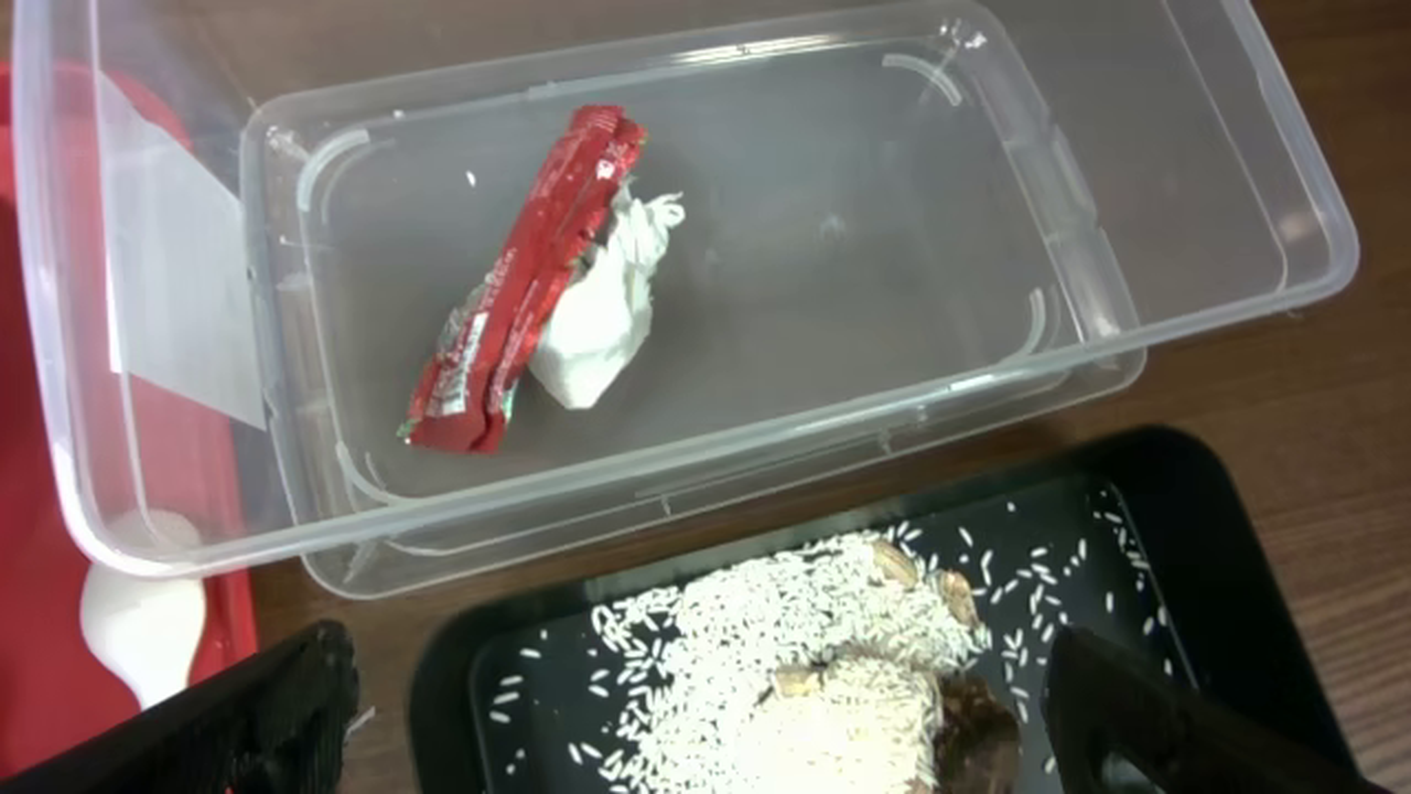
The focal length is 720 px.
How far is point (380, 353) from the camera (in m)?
0.248
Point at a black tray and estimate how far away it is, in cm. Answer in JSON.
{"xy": [1138, 486], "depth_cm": 26.2}
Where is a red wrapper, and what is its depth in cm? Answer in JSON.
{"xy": [488, 342], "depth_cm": 21.1}
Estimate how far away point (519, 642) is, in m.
0.231
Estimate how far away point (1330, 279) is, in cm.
18.3
